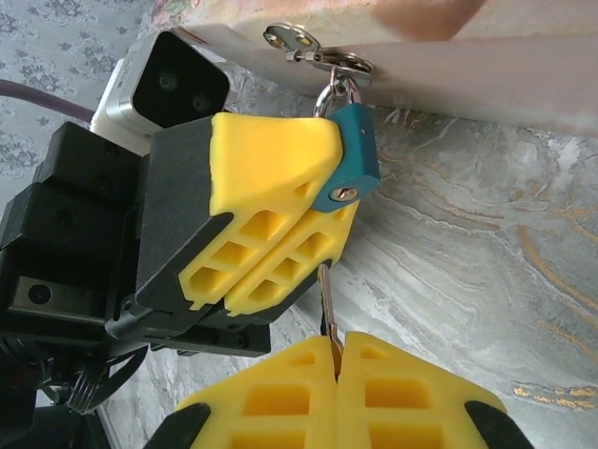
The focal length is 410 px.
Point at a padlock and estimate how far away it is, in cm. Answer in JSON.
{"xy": [352, 160], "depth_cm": 11.0}
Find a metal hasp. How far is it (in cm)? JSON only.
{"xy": [339, 61], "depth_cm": 12.1}
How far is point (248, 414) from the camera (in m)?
0.066
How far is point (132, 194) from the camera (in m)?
0.146
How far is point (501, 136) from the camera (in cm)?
14.5
